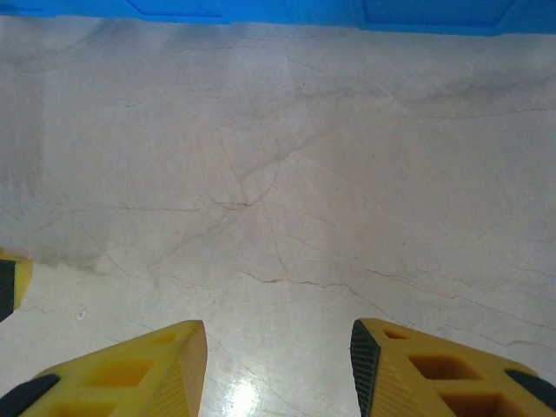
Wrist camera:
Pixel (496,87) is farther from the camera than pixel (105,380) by 12.4 cm.
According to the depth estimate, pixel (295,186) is 22.2 cm from the camera.
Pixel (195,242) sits 24.0 cm from the camera.
